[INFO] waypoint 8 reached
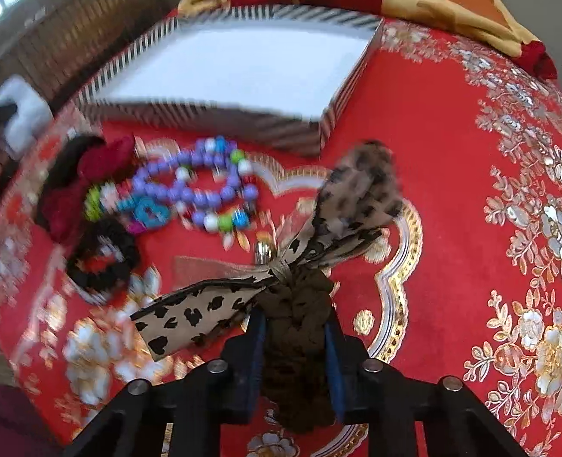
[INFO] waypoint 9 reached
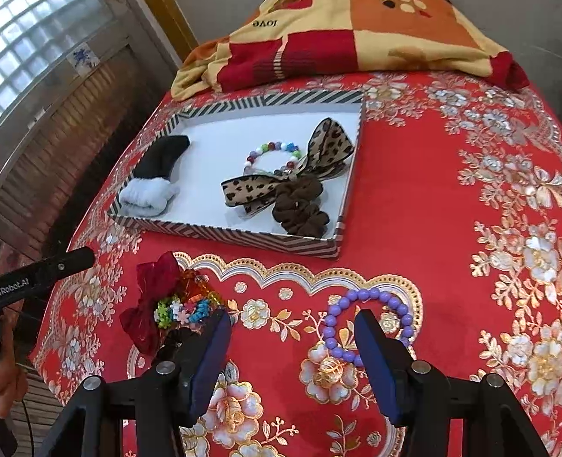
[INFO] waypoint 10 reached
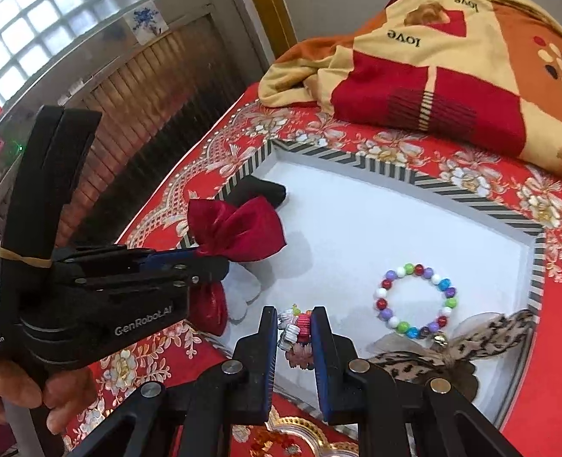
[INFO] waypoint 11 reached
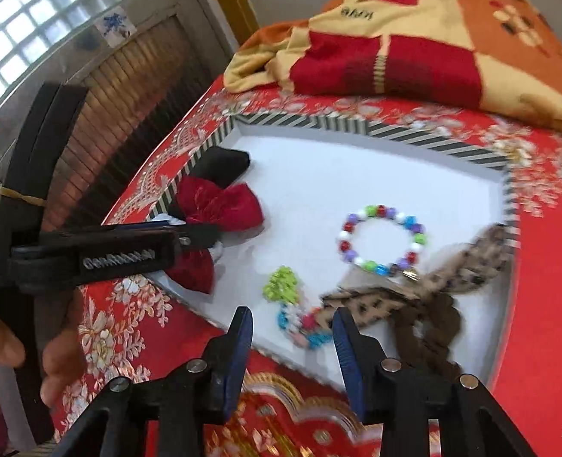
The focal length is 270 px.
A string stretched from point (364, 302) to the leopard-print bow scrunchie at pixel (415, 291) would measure 3.9 centimeters.
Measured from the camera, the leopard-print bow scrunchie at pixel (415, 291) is 15.8 centimeters away.
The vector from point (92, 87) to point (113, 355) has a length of 47.8 centimeters.
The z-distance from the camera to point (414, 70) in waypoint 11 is 26.3 centimeters.
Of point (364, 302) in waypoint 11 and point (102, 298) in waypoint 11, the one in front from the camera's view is point (364, 302) in waypoint 11.
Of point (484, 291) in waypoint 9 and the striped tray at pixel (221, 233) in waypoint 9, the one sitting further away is the striped tray at pixel (221, 233) in waypoint 9.
